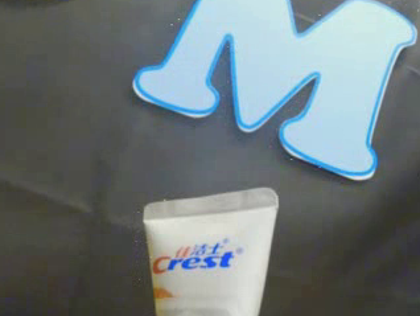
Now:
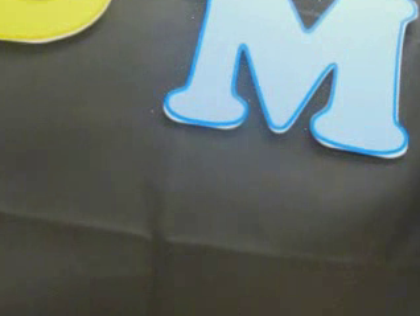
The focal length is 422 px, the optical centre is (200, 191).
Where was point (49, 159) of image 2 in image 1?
[4, 115]
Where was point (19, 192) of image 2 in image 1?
out of view
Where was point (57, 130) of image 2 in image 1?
[19, 87]
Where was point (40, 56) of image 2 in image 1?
[23, 9]
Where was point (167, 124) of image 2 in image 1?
[133, 101]
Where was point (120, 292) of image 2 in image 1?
[45, 267]
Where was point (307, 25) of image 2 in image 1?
[299, 29]
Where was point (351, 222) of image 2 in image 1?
[300, 236]
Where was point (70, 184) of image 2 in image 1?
[19, 145]
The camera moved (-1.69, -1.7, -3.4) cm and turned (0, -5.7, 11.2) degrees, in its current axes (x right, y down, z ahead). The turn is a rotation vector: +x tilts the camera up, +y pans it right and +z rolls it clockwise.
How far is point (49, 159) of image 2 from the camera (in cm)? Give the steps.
Same point in image 1: (4, 115)
Lens distortion: too large to triangulate
Depth ≈ 64.5 cm
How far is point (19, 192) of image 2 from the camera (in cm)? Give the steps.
Same point in image 1: out of view, so can't triangulate
Depth ≈ 64.3 cm
